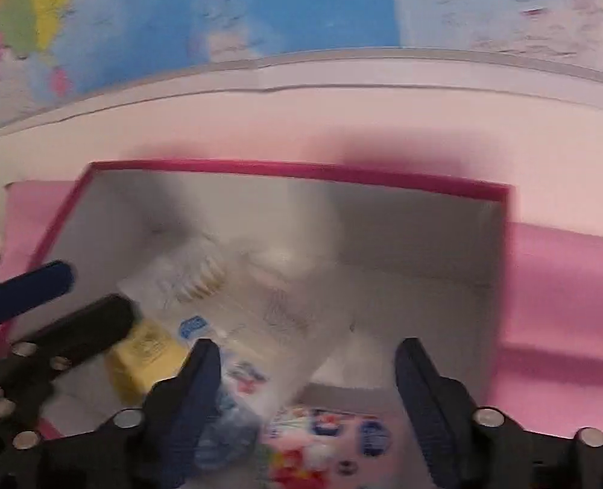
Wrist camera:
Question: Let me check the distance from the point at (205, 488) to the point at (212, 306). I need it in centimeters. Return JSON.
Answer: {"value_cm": 11.8}

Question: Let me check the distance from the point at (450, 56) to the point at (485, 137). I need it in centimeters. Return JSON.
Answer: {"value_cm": 4.7}

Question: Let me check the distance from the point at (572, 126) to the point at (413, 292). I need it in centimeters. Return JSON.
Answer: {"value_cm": 13.7}

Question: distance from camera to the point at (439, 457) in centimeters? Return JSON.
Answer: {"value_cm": 6.9}

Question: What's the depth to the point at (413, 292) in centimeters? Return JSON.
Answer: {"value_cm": 22.4}

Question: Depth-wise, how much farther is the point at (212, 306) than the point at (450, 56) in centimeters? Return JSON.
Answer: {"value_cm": 9.3}

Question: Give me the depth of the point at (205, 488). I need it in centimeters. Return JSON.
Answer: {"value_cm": 18.6}

